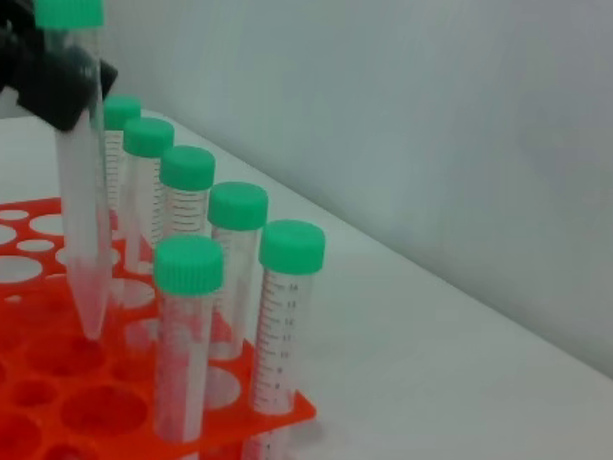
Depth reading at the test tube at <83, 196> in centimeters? 30.8 cm
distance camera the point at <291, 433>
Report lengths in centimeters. 34.9 cm
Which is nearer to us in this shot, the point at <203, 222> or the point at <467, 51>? The point at <203, 222>
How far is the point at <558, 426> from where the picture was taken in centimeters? 38.5 cm
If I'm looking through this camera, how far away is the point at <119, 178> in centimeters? 36.0 cm
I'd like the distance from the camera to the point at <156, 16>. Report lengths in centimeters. 73.5 cm
